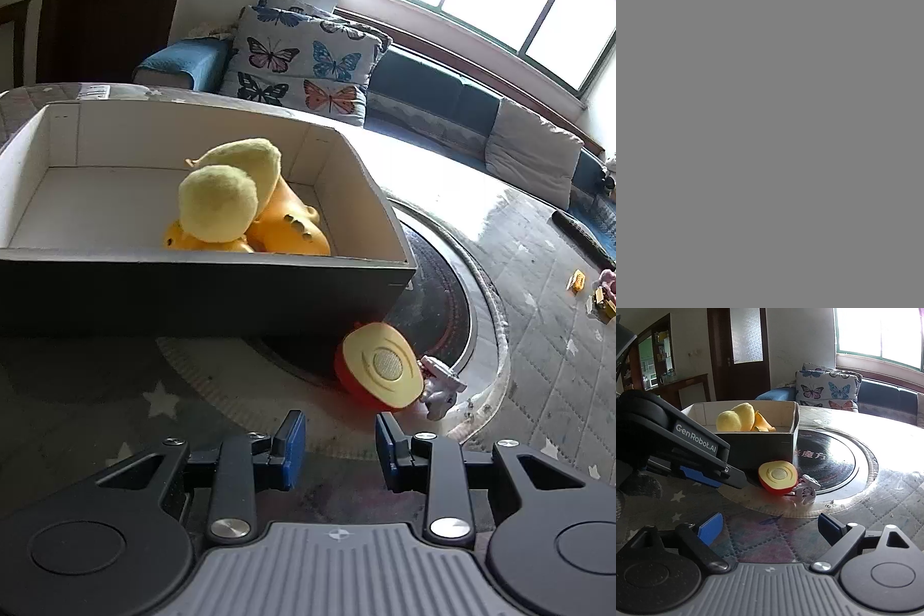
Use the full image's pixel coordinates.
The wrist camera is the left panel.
| pixel (154, 29) distance from lens (m) | 1.476 |
| camera depth of the dark cardboard box at (175, 292) (m) | 0.182 |
| depth of pixel (134, 347) (m) | 0.205 |
| further back: the remote at (581, 239) or pixel (34, 238) | remote at (581, 239) |
